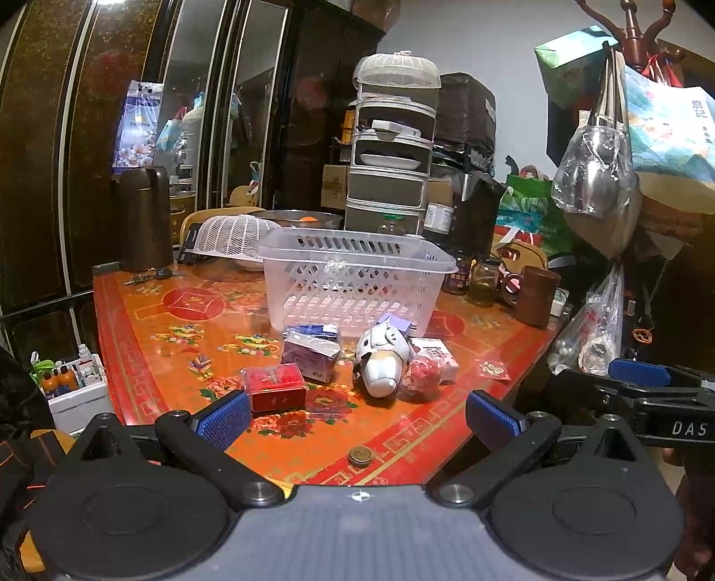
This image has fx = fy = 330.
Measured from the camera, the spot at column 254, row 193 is 1.399 metres away.
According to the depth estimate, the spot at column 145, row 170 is 0.611 metres from the camera.
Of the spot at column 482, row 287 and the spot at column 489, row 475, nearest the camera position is the spot at column 489, row 475.
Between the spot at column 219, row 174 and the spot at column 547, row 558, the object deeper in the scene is the spot at column 219, row 174.
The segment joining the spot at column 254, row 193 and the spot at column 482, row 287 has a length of 1.146 metres.
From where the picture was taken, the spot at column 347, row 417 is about 0.329 metres away.
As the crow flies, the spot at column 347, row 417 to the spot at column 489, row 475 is 0.274 metres.
